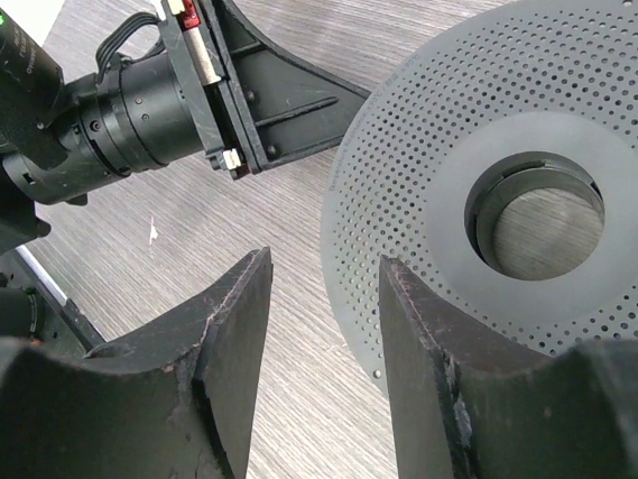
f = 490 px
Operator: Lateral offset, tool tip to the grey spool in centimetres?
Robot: right 11.2
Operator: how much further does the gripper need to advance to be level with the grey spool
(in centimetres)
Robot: 7.7
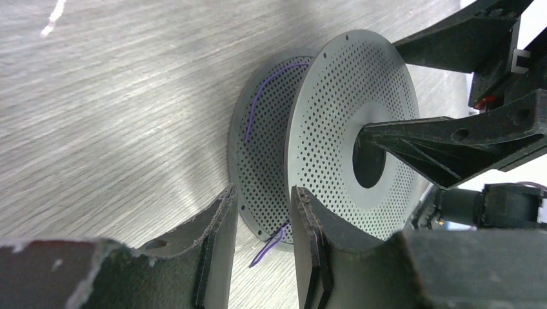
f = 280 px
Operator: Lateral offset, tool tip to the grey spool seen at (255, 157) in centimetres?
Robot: left 1.1
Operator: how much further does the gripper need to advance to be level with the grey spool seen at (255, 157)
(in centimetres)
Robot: 6.3
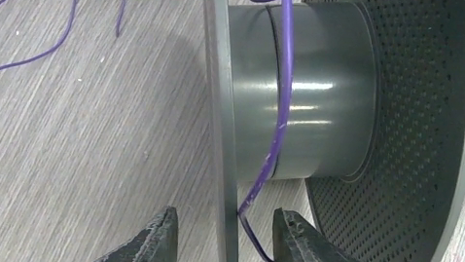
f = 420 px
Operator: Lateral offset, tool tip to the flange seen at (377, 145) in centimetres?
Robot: right 6.0
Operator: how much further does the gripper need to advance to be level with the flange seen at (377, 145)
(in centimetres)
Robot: 3.4
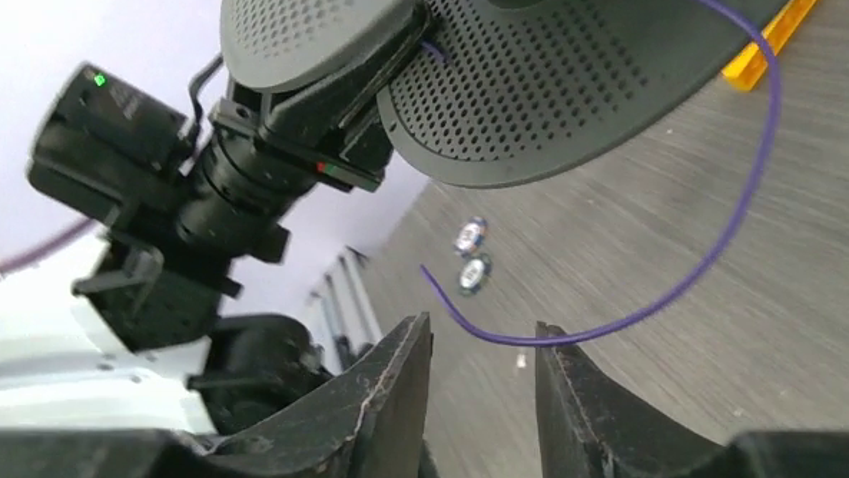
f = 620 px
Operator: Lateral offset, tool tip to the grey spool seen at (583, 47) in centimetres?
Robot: right 2.8
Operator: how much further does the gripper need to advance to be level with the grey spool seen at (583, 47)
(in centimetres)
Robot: 7.2
